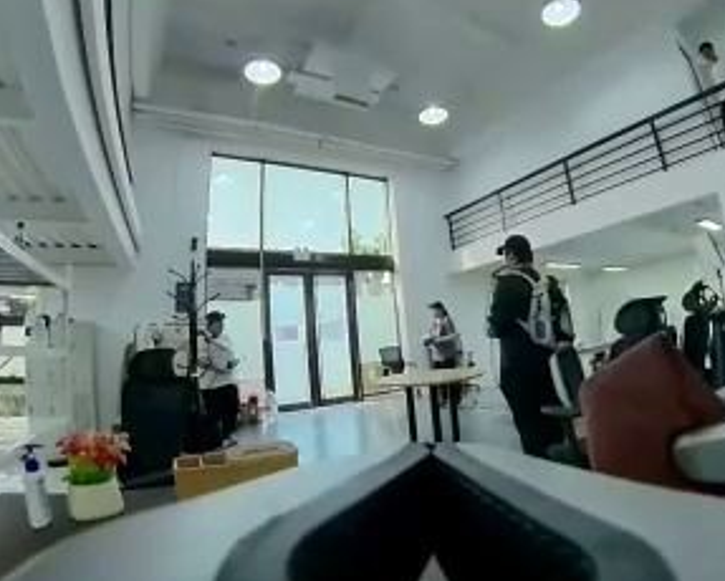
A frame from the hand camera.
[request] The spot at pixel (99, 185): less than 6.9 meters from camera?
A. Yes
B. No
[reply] A.
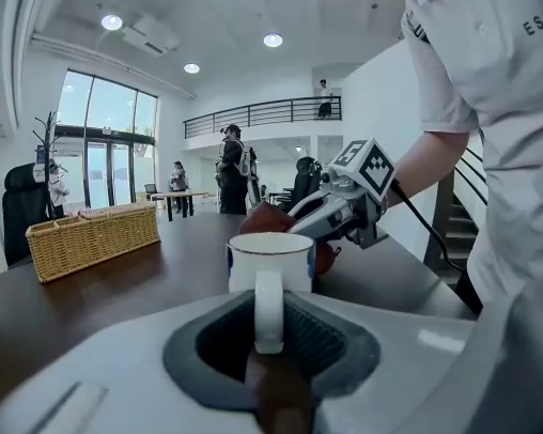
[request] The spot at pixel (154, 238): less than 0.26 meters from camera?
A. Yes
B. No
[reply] B.
